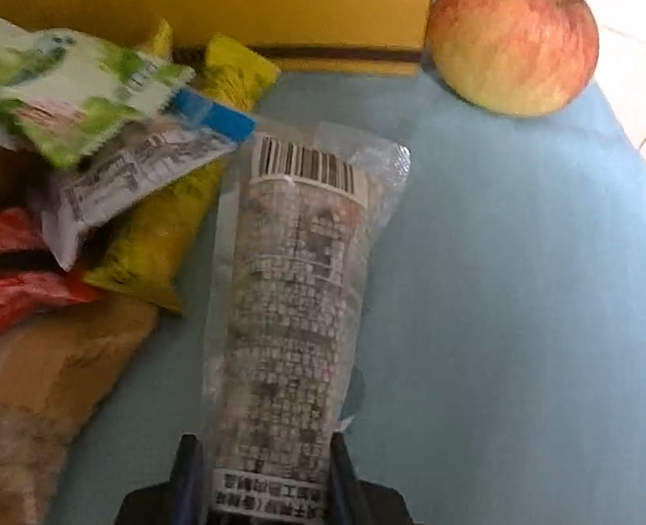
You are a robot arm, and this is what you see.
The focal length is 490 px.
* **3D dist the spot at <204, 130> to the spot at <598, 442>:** 173 mm.
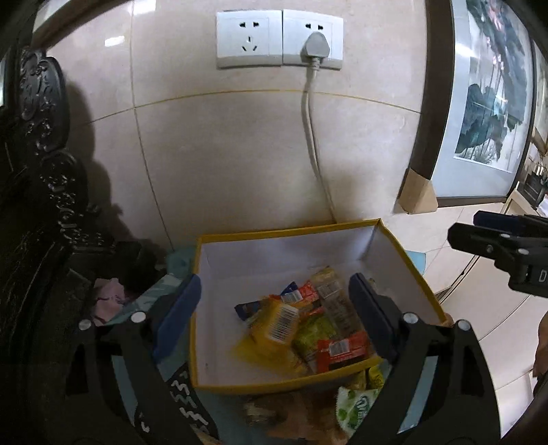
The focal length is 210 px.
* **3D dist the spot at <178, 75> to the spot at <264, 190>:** 228 mm.
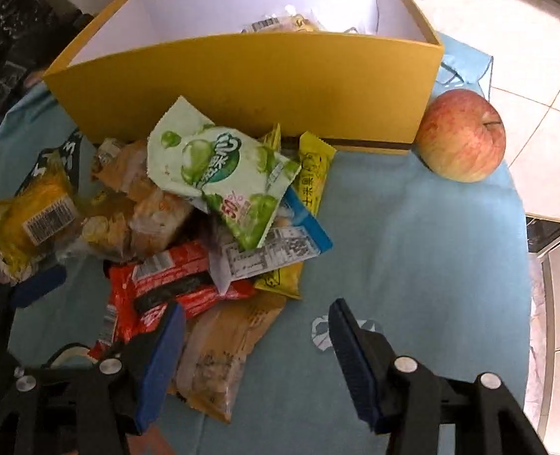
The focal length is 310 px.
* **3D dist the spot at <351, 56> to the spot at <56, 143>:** 369 mm.
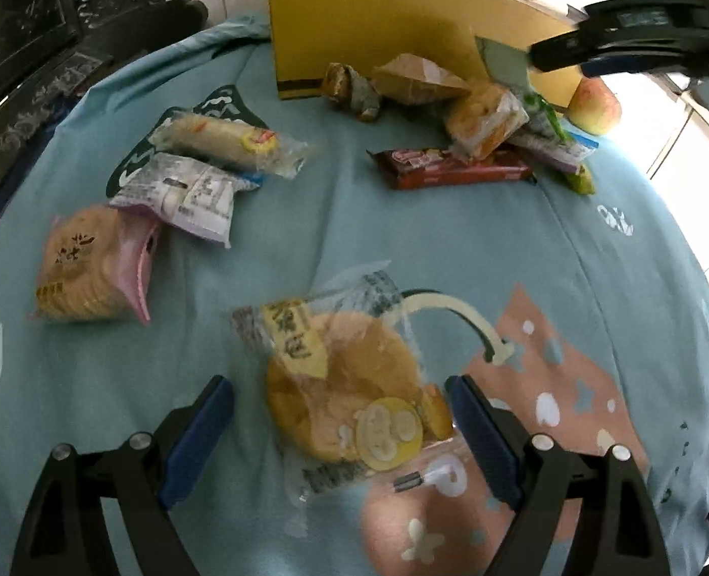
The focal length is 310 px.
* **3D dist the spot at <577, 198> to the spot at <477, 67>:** 149 mm.
